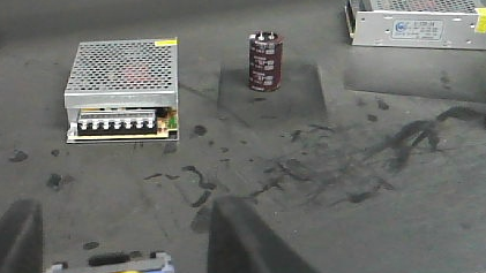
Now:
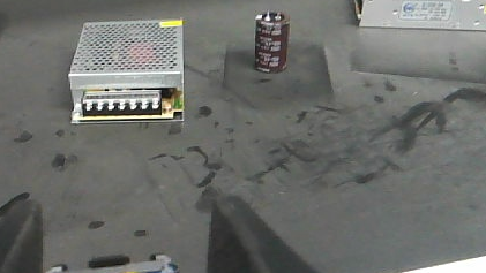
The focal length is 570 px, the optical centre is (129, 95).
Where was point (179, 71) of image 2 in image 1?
[174, 91]
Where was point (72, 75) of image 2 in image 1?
[67, 94]
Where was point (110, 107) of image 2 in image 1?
[105, 126]
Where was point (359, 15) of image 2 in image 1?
[352, 34]
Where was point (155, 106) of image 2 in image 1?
[150, 125]
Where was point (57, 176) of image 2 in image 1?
[52, 196]
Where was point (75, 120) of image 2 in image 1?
[71, 139]
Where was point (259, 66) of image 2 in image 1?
[253, 85]
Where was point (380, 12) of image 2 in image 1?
[372, 31]
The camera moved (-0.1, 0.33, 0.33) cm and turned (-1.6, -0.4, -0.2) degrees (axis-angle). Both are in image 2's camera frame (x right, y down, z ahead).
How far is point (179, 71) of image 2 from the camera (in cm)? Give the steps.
In image 1: (174, 91)
Lens distortion: small
Without the rotation = (174, 91) rotated by (1.6, 0.4, 0.2) degrees = (178, 75)
Disparity in y = 75 - 71 = 4 px, too small to triangulate
Estimated depth ~ 47.2 cm
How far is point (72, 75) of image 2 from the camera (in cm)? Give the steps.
In image 1: (67, 94)
Lens distortion: small
Without the rotation = (67, 94) rotated by (1.6, 0.4, 0.2) degrees = (71, 78)
Disparity in y = 78 - 75 = 3 px, too small to triangulate
Estimated depth ~ 48.0 cm
